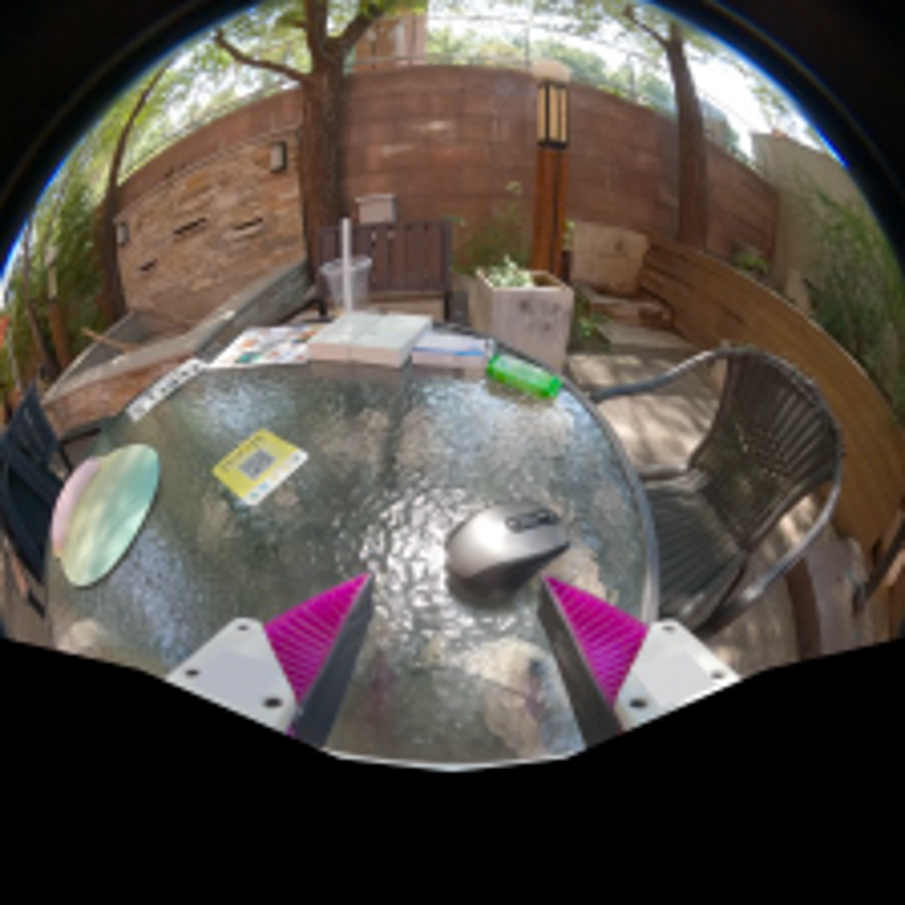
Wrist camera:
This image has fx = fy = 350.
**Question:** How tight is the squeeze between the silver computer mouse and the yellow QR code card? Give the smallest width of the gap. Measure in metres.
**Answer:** 0.181 metres.

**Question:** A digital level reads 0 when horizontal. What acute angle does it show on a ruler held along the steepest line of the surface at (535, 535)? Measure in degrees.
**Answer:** 16°.

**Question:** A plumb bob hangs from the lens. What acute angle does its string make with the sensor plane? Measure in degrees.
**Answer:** 43°.

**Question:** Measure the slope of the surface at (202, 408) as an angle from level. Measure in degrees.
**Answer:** 0°.

